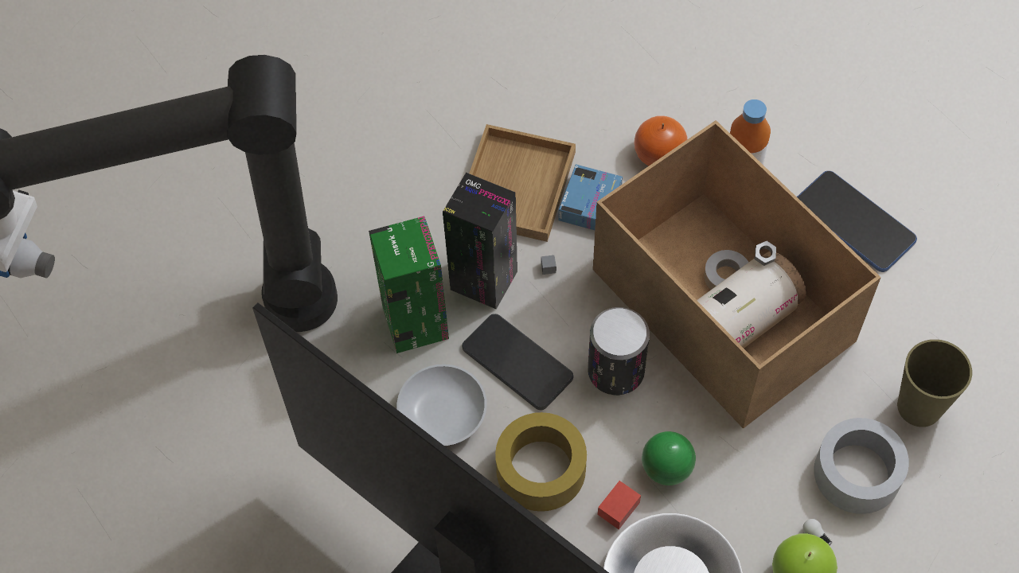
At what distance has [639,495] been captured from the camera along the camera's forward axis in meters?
1.925

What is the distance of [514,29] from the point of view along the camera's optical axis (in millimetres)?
2316

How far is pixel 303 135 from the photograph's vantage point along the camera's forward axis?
2.228 meters

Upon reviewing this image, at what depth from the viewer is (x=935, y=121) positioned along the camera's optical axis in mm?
2222

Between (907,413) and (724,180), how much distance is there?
1.275ft

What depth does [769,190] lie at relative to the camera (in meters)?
2.002

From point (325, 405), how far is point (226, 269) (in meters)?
0.495

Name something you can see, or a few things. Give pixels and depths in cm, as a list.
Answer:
- can (618, 350): 192.8 cm
- cup (935, 378): 198.7 cm

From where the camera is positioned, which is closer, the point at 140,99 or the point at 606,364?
the point at 606,364

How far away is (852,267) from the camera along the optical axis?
1.939 metres

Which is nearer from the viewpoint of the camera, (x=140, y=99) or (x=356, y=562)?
(x=356, y=562)

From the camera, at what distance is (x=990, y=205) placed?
215.1 cm

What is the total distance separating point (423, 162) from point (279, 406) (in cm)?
41.5

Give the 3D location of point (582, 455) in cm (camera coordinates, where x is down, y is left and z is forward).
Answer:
(20.8, -9.0, 192.7)

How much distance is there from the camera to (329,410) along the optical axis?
5.548 ft

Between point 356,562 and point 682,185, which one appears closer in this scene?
point 356,562

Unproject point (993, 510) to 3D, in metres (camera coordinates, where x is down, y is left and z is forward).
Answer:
(0.277, -0.597, 1.934)

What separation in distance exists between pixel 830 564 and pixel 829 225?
0.506 m
